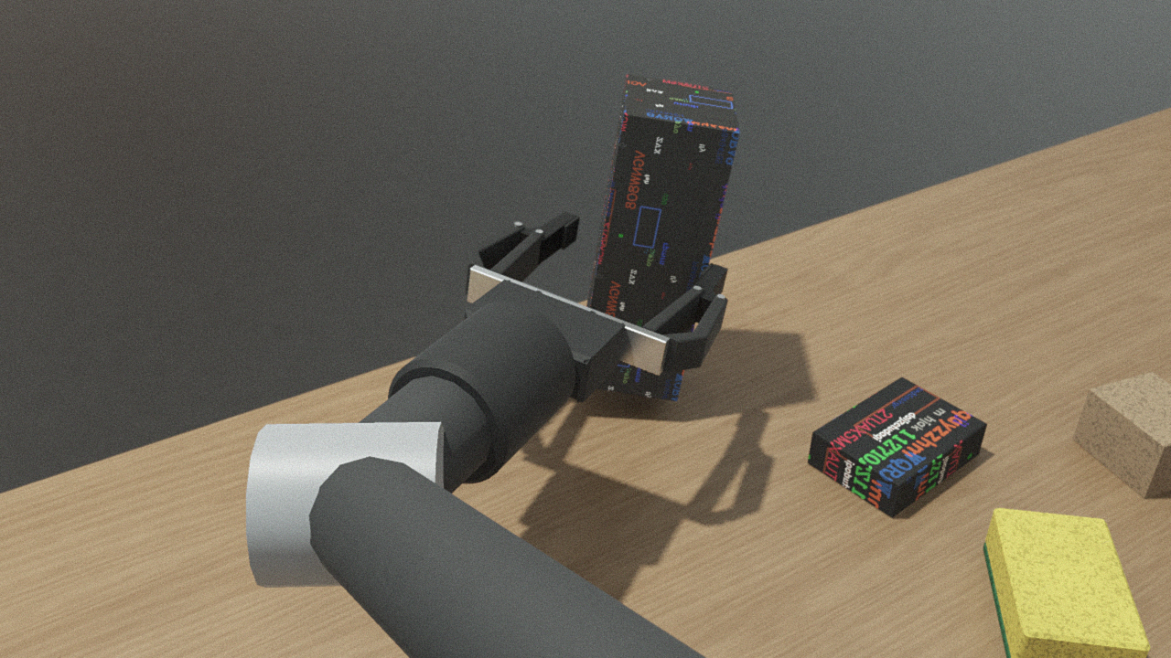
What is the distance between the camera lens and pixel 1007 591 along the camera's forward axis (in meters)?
0.608

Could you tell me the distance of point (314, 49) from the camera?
3.864 m

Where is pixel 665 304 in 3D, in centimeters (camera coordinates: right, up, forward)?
(5.1, 1.5, 71.5)

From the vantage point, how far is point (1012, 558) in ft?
2.021

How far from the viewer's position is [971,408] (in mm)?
782

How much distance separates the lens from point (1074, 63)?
12.767 ft

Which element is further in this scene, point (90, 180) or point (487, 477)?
point (90, 180)

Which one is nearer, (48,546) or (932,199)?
(48,546)

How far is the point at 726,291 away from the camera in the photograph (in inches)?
35.67

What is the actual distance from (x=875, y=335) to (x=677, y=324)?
0.272 m

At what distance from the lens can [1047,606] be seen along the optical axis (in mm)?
588

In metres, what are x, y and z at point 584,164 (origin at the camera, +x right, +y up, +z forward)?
(-0.004, 0.459, 3.143)

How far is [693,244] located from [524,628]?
0.428m

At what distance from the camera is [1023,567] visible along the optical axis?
0.611 metres

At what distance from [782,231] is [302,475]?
8.178 ft

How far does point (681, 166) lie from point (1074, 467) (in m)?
0.328

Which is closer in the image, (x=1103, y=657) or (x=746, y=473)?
(x=1103, y=657)
